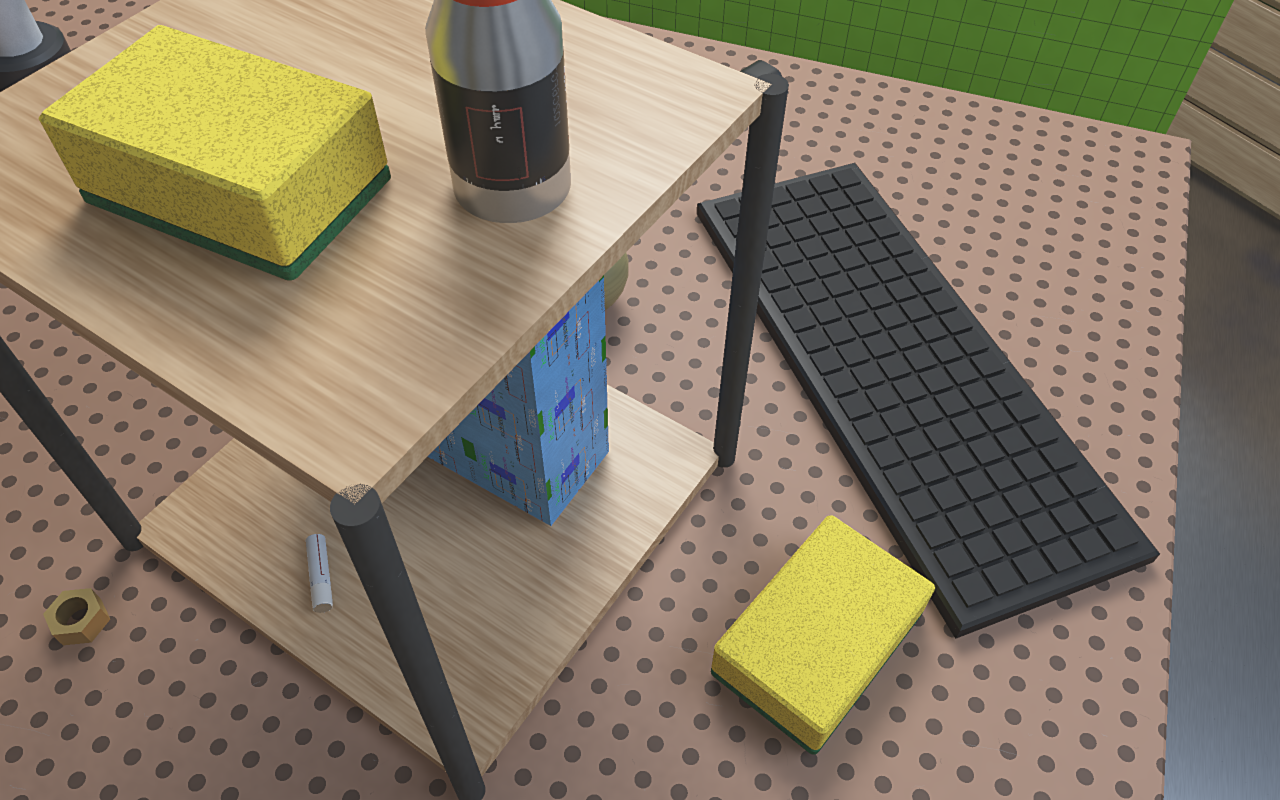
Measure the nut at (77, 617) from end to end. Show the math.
Physical size ≈ 3.1 cm
Opposite edges: (57, 597), (96, 636)
Size in the image = √((96 − 57)² + (636 − 597)²) = 55 px
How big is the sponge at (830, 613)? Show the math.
Physical size ≈ 10.9 cm
Opposite edges: (757, 711), (880, 548)
Size in the image = √((880 − 757)² + (711 − 548)²) = 204 px
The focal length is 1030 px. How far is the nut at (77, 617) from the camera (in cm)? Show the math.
Distance from the camera = focal length × physical size ÷ size in the image = 1030 × 3.1 ÷ 55 = 58.1 cm
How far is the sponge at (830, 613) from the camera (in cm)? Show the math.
Distance from the camera = focal length × physical size ÷ size in the image = 1030 × 10.9 ÷ 204 = 55.0 cm
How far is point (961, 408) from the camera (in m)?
0.63
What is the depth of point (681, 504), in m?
0.59
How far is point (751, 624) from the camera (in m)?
0.53
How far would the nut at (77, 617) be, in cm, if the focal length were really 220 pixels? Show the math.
Distance from the camera = focal length × physical size ÷ size in the image = 220 × 3.1 ÷ 55 = 12.4 cm
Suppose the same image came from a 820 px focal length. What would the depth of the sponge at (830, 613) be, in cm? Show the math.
Distance from the camera = focal length × physical size ÷ size in the image = 820 × 10.9 ÷ 204 = 43.8 cm
